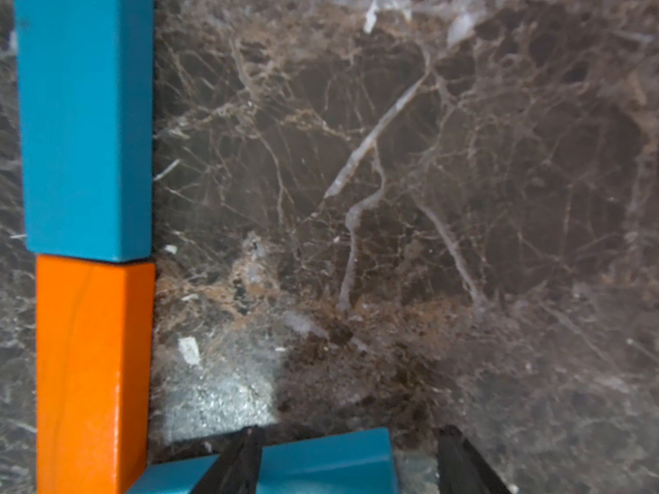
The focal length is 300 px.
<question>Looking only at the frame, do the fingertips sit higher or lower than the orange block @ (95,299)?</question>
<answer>lower</answer>
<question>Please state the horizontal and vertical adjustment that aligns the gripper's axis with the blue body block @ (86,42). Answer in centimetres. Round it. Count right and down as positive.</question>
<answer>-7, -10</answer>
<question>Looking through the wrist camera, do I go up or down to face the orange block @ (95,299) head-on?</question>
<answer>up</answer>
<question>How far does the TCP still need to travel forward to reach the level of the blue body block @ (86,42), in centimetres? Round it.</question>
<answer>3</answer>
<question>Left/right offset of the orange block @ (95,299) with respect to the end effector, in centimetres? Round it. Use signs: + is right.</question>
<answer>-8</answer>
